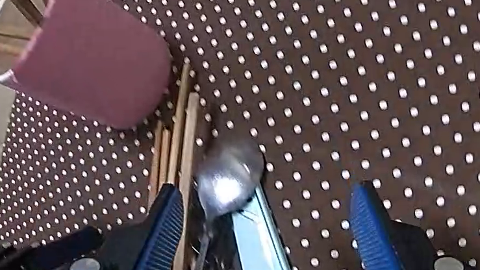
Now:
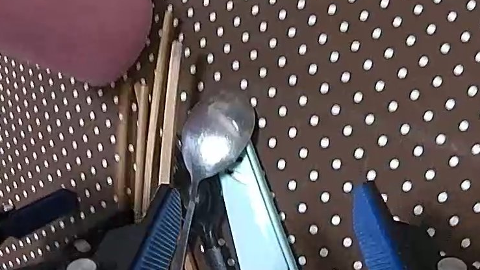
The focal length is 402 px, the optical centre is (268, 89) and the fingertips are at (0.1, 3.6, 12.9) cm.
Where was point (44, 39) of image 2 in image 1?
[71, 87]
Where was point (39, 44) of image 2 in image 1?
[67, 91]
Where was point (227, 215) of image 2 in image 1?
[237, 249]
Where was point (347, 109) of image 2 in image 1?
[346, 155]
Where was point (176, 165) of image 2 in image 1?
[193, 204]
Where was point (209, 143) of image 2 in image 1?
[222, 184]
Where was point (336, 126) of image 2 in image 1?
[336, 170]
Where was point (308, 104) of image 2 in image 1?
[311, 151]
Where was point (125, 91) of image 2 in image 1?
[145, 135]
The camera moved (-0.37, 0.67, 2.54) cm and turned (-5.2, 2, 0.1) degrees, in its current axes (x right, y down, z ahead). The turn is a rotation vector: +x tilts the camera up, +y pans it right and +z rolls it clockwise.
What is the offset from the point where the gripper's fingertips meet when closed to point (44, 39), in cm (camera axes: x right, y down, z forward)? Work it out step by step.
Same point in image 1: (71, 87)
Lens distortion: too large to triangulate
Depth ≈ 20.5 cm
Right of the camera ≈ -12.9 cm
Down from the camera ≈ -2.9 cm
From the fingertips = (right, down, depth) - fingertips = (-12.9, -2.9, 20.5) - (0.1, 3.6, 12.9) = (-13.0, -6.5, 7.6) cm
Between the fingers? no
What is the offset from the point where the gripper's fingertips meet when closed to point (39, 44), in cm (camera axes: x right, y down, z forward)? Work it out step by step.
Same point in image 1: (67, 91)
Lens distortion: too large to triangulate
Depth ≈ 20.6 cm
Right of the camera ≈ -13.3 cm
Down from the camera ≈ -2.6 cm
From the fingertips = (right, down, depth) - fingertips = (-13.3, -2.6, 20.6) - (0.1, 3.6, 12.9) = (-13.4, -6.2, 7.7) cm
Between the fingers? no
